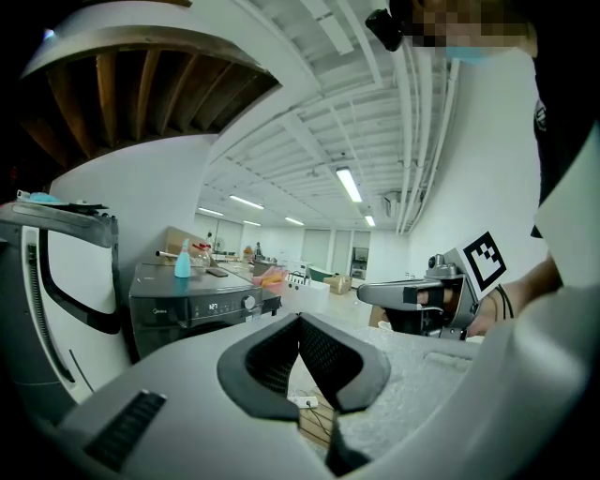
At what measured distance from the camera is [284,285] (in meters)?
3.594

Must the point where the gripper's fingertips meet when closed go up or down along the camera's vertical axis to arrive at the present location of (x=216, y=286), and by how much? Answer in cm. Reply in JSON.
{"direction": "down", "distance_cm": 16.9}

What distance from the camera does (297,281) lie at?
3544 millimetres

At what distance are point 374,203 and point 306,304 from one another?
10.705 feet

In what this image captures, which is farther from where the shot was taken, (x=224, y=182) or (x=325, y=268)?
(x=325, y=268)

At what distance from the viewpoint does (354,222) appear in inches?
210.28

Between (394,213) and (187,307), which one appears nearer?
(187,307)

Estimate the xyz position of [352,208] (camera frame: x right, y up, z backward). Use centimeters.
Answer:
(175.4, 103.5, -430.2)

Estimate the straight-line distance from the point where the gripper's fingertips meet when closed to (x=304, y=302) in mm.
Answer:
3488

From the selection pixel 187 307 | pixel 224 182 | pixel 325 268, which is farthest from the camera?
pixel 325 268

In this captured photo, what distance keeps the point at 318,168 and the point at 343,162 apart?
0.525m

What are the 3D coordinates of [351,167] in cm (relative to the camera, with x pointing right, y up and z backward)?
(97.6, 134.3, -230.6)

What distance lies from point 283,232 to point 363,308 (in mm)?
4388

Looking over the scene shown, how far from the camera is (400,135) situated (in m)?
1.300

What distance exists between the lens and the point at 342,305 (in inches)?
150.29

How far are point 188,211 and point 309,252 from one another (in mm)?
5016

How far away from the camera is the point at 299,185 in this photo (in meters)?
3.415

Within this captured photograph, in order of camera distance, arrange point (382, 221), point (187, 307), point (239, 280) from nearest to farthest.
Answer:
point (187, 307) < point (239, 280) < point (382, 221)

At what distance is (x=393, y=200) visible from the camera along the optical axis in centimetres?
272.1

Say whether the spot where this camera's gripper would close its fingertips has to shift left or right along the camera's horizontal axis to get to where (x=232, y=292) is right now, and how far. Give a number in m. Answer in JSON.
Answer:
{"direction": "left", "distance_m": 0.308}

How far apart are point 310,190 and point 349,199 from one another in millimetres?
1038

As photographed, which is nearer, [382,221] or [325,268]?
[382,221]

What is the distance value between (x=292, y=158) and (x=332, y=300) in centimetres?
400.0

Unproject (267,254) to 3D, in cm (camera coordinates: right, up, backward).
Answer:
(-138.1, -64.6, -632.8)

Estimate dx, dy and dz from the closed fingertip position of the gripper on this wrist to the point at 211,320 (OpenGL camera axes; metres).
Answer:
(-0.371, -0.282, -0.379)

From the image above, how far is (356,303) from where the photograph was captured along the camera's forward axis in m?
3.965

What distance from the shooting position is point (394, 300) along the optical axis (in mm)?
129
